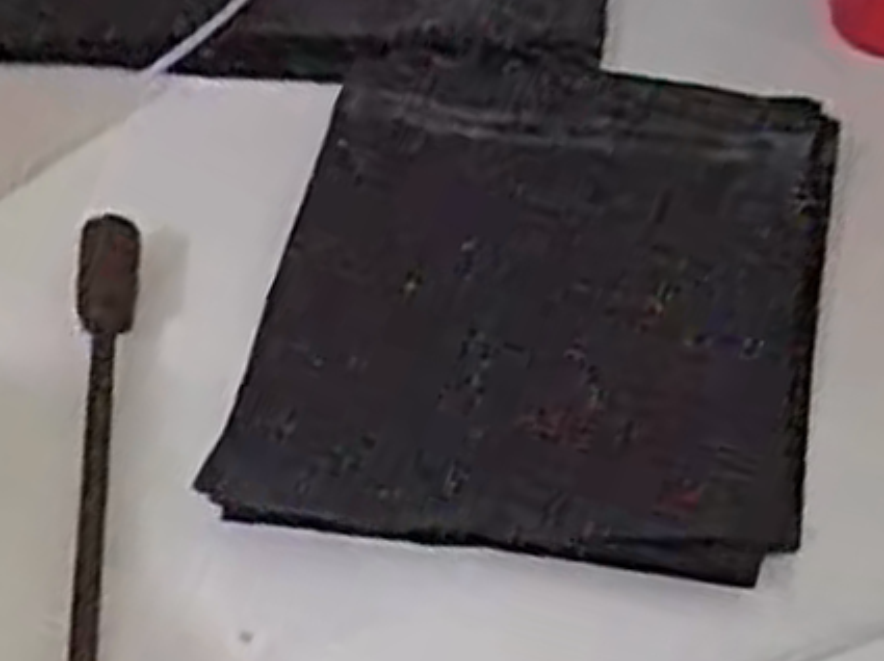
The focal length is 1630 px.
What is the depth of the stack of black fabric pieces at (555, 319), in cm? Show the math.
Endpoints: (199, 467), (799, 544)
Actual span ~ 23.2 cm
Apparent span = sqrt((799 - 199)**2 + (544 - 467)**2) = 605 px
Depth = focal length * actual span / apparent span = 1630 * 23.2 / 605 = 62.5 cm
